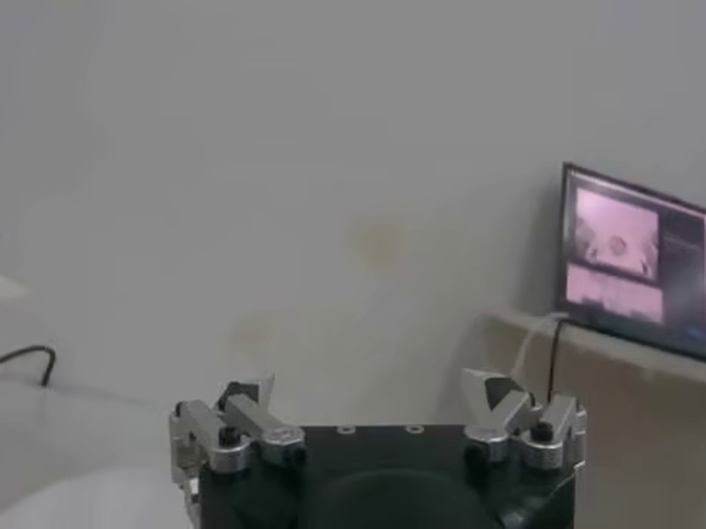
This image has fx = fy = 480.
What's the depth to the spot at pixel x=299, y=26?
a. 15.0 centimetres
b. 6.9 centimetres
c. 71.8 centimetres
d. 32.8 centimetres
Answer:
c. 71.8 centimetres
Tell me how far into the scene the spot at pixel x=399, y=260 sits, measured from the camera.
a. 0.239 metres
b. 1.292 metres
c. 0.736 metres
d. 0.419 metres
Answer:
c. 0.736 metres
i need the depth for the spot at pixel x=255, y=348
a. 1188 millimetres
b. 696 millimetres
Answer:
b. 696 millimetres
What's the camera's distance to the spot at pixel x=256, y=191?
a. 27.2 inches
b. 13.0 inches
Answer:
a. 27.2 inches
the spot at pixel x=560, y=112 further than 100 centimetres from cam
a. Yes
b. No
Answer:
b. No
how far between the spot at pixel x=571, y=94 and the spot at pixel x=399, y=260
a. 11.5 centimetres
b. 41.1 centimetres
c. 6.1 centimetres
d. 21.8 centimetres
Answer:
b. 41.1 centimetres
